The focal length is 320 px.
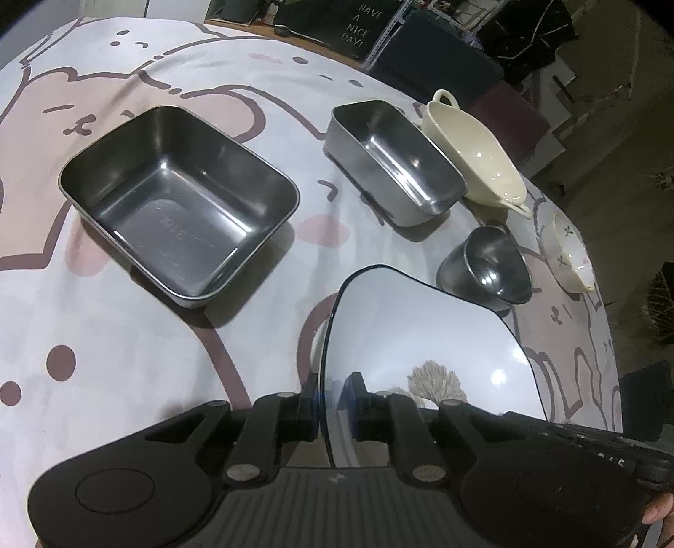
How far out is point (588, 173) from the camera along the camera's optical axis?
208.5 centimetres

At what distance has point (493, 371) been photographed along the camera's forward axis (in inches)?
7.84

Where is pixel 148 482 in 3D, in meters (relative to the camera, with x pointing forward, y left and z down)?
(0.051, 0.041, 0.038)

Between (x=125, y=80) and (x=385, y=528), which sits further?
(x=125, y=80)

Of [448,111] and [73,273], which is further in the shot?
[448,111]

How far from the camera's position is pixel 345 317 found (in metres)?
0.165

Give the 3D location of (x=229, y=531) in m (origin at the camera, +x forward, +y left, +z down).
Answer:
(0.042, 0.019, 0.039)

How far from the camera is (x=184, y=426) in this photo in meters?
0.080

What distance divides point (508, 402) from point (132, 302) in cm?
25.2

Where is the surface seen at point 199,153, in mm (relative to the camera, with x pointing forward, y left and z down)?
(188, 97, -109)

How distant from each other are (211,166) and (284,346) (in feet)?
0.442

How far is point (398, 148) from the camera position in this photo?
30.7 cm

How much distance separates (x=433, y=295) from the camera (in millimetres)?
196

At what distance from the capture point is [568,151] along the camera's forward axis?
6.595ft

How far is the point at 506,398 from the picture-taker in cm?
19.1

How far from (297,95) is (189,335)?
0.293 metres

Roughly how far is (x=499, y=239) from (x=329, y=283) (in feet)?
0.653

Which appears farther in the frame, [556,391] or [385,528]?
[556,391]

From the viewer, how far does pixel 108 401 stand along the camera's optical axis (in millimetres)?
134

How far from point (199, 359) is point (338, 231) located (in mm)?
145

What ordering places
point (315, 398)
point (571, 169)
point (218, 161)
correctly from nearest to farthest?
1. point (315, 398)
2. point (218, 161)
3. point (571, 169)

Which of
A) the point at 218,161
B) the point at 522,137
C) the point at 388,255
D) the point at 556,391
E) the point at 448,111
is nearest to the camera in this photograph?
the point at 218,161

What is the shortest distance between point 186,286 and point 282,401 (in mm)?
115
